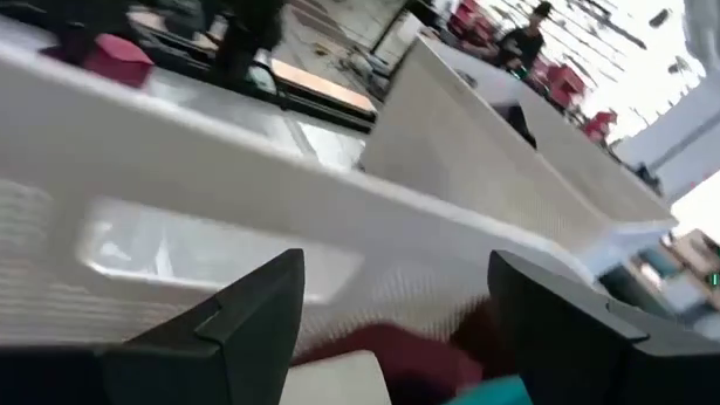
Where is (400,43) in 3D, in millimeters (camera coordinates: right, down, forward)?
(449, -1734, 4137)

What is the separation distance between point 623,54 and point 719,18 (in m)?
0.688

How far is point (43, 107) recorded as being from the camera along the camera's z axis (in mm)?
72

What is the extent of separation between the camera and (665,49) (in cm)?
347.9

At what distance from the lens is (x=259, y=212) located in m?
0.104

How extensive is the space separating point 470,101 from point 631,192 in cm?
30.6

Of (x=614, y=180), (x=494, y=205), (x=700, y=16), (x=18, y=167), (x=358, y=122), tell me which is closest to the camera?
(x=18, y=167)

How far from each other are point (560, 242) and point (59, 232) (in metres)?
0.391

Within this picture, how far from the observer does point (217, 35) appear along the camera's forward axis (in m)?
0.556

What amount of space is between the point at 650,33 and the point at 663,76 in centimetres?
42.8

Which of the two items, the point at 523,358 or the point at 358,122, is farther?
the point at 358,122

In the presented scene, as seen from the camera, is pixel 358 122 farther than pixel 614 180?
Yes

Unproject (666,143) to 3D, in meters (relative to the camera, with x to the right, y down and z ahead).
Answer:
(2.875, -0.554, 3.486)

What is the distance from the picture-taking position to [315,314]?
0.140 metres

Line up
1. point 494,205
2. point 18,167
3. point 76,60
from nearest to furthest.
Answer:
1. point 18,167
2. point 76,60
3. point 494,205

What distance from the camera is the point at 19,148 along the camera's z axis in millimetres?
75

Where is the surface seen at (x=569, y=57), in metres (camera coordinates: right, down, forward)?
(2.168, -1.495, 3.873)

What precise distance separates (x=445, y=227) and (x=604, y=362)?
0.073 meters

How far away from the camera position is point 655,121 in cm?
353.7

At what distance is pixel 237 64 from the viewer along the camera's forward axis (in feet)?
1.799

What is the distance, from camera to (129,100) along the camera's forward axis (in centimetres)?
7.7

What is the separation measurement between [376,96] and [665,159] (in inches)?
109.67

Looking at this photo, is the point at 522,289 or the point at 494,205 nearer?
the point at 522,289
